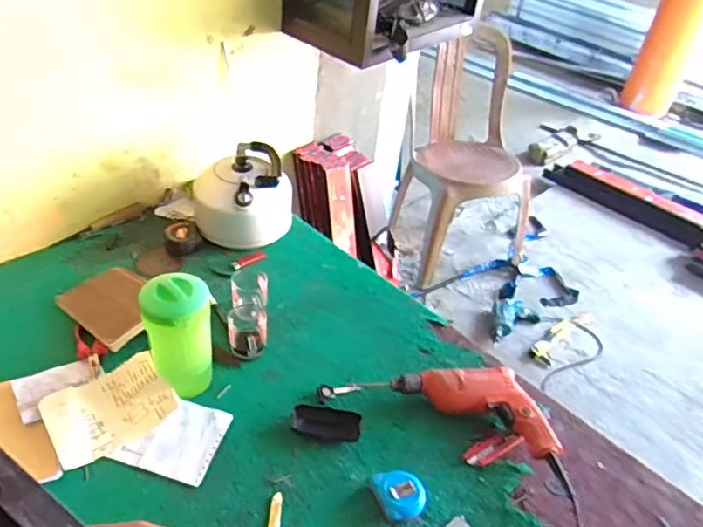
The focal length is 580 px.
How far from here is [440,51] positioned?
225.6cm

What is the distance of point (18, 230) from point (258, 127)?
0.63 metres

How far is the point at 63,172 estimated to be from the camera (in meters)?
1.17

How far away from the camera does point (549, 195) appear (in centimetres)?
277.9

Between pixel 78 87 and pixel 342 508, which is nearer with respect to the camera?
pixel 342 508

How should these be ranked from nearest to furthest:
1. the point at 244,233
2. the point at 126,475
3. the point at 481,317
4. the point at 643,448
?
the point at 126,475 → the point at 244,233 → the point at 643,448 → the point at 481,317

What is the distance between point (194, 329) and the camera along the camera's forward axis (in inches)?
34.42

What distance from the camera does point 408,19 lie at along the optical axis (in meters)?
1.38

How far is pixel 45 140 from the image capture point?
1.12 metres

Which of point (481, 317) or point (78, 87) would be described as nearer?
point (78, 87)

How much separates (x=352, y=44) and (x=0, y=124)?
743 mm

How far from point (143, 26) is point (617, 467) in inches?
46.17

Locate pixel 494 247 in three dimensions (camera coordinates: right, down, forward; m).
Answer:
(0.593, -0.063, 2.608)

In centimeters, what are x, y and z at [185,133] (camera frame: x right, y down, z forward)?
(-39.4, -30.7, 135.4)

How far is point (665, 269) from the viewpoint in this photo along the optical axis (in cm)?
259.9

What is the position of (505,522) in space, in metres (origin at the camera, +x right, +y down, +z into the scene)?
(0.218, 0.374, 0.862)

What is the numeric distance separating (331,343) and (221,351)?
0.21 m

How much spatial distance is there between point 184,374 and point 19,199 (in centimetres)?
57.0

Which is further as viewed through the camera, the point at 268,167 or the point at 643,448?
the point at 643,448

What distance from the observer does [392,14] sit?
4.371ft

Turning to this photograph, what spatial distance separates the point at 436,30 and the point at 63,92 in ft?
2.78

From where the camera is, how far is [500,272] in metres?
2.41

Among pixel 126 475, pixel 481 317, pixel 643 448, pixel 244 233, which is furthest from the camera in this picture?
pixel 481 317
